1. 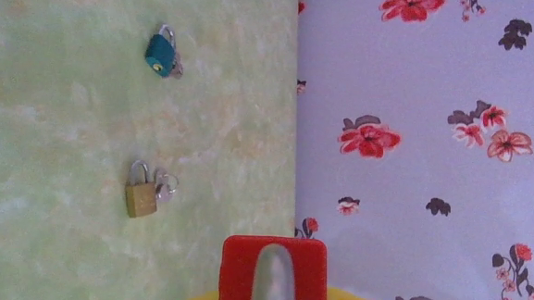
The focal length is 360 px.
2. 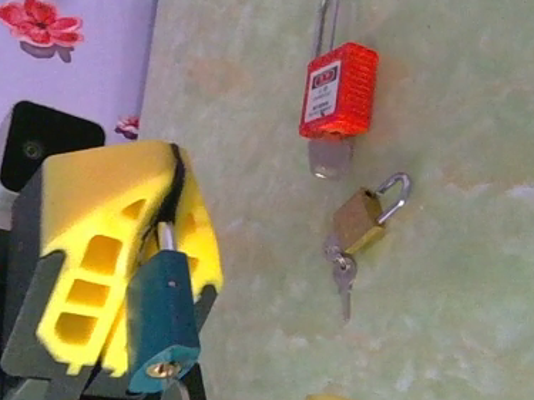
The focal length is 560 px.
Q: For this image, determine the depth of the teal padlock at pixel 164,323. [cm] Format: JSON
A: {"answer_cm": 12.0}
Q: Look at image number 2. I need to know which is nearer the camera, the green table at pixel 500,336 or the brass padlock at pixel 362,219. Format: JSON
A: {"answer": "green table"}
